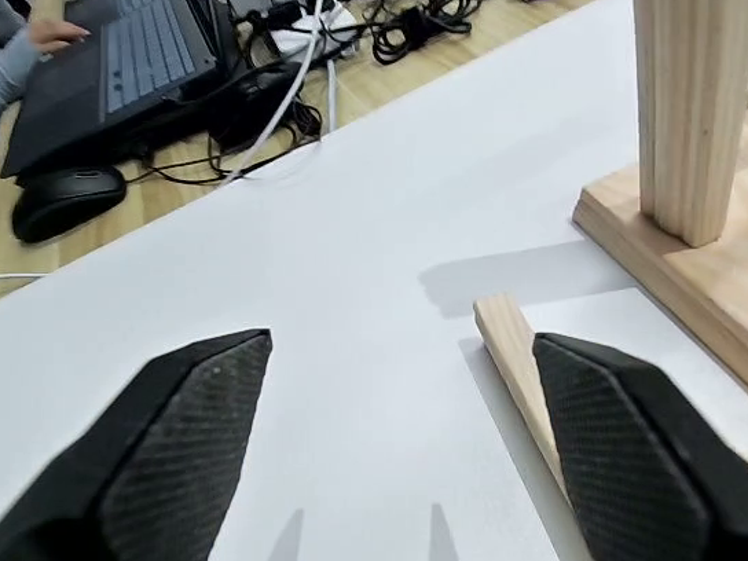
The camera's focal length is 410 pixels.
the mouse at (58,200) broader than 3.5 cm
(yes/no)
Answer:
Yes.
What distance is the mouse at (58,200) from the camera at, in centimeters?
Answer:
Roughly 39.3 cm from the viewpoint.
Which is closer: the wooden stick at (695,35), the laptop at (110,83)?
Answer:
The wooden stick is nearer.
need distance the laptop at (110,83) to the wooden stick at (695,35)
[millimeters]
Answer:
Roughly 596 mm in a straight line.
